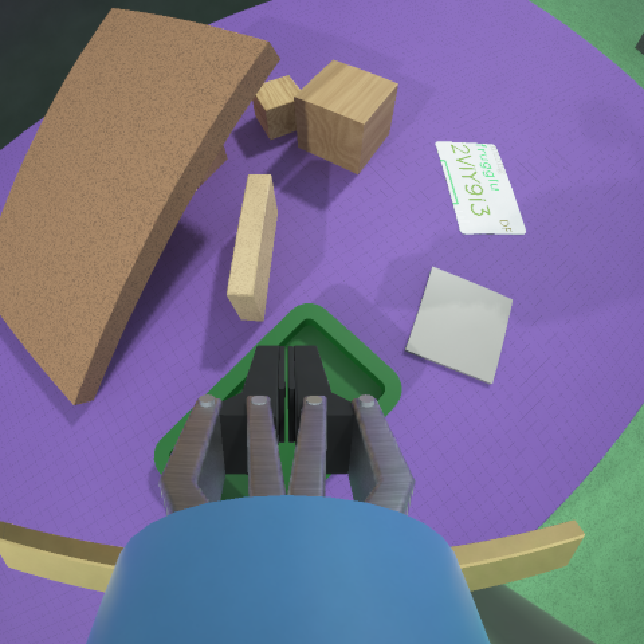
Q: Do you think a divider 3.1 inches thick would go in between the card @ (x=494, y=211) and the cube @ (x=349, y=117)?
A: no
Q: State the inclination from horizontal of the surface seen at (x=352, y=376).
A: roughly 0 degrees
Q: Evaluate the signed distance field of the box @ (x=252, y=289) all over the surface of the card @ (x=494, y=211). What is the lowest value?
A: roughly 4.9 inches
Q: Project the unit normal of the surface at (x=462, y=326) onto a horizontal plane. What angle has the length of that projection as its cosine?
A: roughly 90 degrees
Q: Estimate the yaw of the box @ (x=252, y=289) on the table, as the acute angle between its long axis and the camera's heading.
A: roughly 3 degrees
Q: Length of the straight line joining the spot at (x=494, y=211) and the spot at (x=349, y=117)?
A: roughly 4.9 inches
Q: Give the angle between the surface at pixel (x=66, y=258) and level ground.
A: roughly 24 degrees
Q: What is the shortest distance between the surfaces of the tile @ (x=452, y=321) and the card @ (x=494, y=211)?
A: roughly 1.4 inches
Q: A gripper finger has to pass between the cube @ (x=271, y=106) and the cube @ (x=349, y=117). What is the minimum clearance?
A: roughly 0.2 inches
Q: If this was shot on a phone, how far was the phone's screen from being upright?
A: roughly 72 degrees
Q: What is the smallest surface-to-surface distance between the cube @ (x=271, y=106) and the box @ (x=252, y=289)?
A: roughly 2.7 inches
